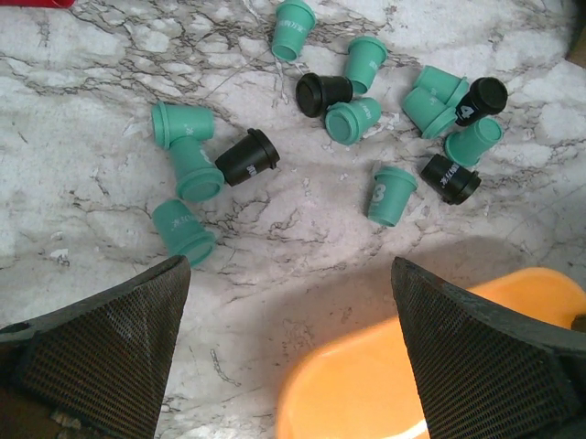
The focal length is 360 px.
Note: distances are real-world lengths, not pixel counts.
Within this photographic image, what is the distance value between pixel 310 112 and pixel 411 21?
0.175 meters

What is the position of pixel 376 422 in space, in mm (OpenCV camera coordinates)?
(63, 152, 267)

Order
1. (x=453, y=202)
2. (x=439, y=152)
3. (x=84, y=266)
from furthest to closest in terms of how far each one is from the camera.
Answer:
1. (x=439, y=152)
2. (x=453, y=202)
3. (x=84, y=266)

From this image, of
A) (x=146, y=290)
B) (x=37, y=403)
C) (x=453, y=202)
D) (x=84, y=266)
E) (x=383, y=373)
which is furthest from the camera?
(x=453, y=202)

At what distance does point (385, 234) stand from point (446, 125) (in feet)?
0.372

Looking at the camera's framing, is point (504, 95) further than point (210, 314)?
Yes

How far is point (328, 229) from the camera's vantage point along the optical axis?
0.295 meters

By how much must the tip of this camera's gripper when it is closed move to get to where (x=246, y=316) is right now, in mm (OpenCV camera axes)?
(-28, 53, 115)

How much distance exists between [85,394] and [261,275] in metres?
0.198

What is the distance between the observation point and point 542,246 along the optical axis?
13.34 inches

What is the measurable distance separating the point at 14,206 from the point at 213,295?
15.3 centimetres

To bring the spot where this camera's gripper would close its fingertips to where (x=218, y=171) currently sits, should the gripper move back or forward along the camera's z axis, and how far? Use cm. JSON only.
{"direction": "forward", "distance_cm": 10.6}

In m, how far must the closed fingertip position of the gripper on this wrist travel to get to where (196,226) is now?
0.113

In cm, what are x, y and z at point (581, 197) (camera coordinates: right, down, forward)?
(29.7, -2.4, 36.4)

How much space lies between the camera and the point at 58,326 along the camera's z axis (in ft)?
0.255

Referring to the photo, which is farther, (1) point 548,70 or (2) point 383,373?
(1) point 548,70

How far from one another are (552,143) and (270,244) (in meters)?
0.321

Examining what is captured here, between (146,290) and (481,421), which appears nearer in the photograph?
(481,421)

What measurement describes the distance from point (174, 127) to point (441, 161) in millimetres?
219

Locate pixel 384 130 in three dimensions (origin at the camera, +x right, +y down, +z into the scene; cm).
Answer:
(8.4, -8.4, 33.1)

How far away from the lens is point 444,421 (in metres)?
0.097

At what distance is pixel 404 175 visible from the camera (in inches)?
11.17

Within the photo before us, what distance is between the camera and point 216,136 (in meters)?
0.293

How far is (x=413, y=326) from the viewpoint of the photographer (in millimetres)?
123

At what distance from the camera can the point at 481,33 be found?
0.390m

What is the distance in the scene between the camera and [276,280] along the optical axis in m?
0.276

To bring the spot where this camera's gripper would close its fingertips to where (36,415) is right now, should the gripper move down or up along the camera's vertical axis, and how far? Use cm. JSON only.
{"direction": "down", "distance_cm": 1.9}
